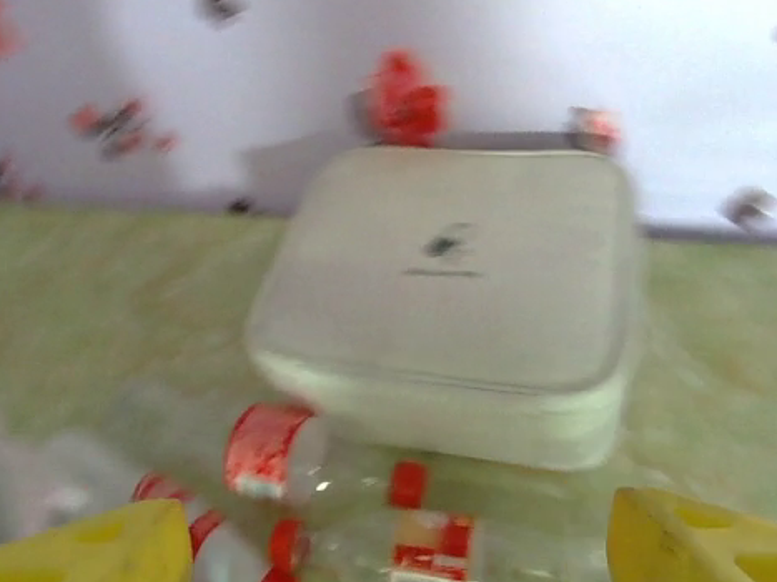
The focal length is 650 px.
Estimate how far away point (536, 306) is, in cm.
41.8
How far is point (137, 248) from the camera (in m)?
0.676
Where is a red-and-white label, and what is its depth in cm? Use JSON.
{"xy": [265, 429], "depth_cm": 42.9}
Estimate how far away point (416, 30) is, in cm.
49.6
